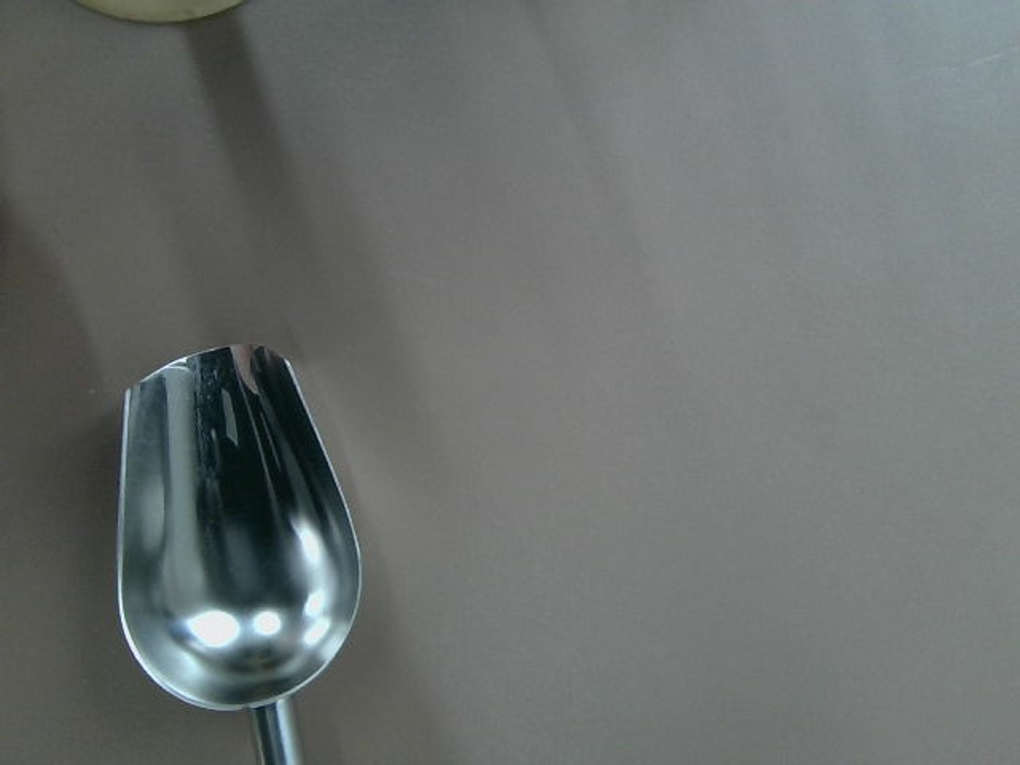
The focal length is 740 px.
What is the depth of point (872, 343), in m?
0.352
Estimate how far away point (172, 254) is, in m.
0.329
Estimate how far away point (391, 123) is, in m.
0.334
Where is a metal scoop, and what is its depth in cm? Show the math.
Location: (239, 561)
Edges: (239, 346), (239, 706)
Apparent size = 706 − 346 = 360 px
Physical size ≈ 14.8 cm
Depth = focal length × physical size / apparent size = 740 × 14.8 / 360 = 30.4 cm
